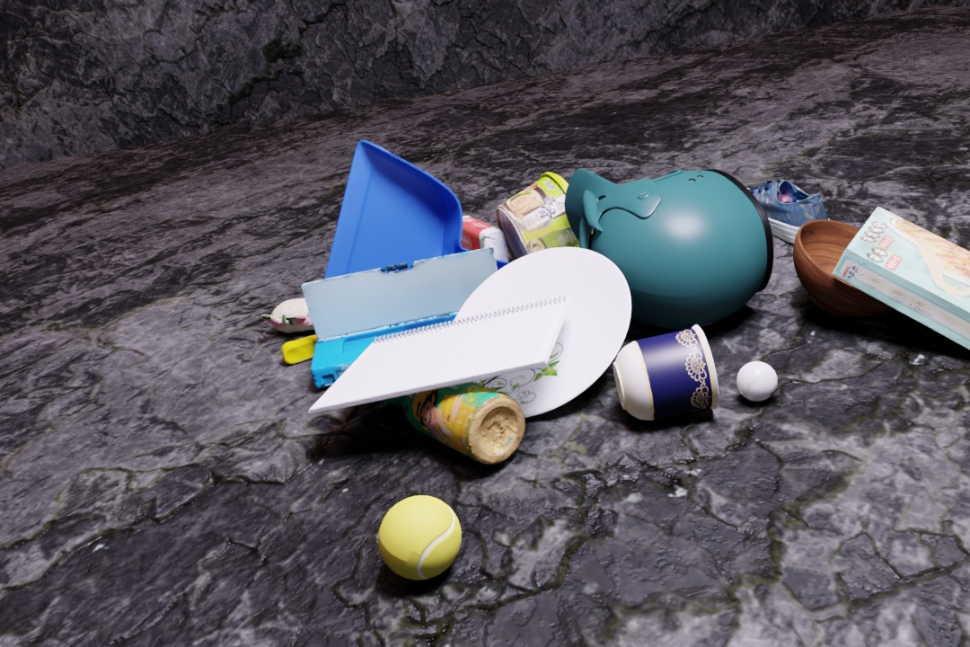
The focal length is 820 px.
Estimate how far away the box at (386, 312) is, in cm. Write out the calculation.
Opposite edges: (308, 306), (498, 268)
True size ≈ 23.6 cm
Apparent size = √((498 - 308)² + (306 - 268)²) = 194 px
Depth = focal length × true size / apparent size = 820 × 23.6 / 194 = 99.8 cm
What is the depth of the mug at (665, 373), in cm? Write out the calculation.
Opposite edges: (616, 387), (715, 364)
True size ≈ 10.2 cm
Apparent size = √((715 - 616)² + (387 - 364)²) = 102 px
Depth = focal length × true size / apparent size = 820 × 10.2 / 102 = 82.0 cm
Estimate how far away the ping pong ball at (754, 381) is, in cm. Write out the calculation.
Opposite edges: (736, 381), (778, 381)
True size ≈ 4.2 cm
Apparent size = 778 - 736 = 42 px
Depth = focal length × true size / apparent size = 820 × 4.2 / 42 = 82.0 cm
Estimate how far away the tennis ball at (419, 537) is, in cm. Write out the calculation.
Opposite edges: (419, 495), (419, 580)
True size ≈ 6.8 cm
Apparent size = 580 - 495 = 85 px
Depth = focal length × true size / apparent size = 820 × 6.8 / 85 = 65.6 cm
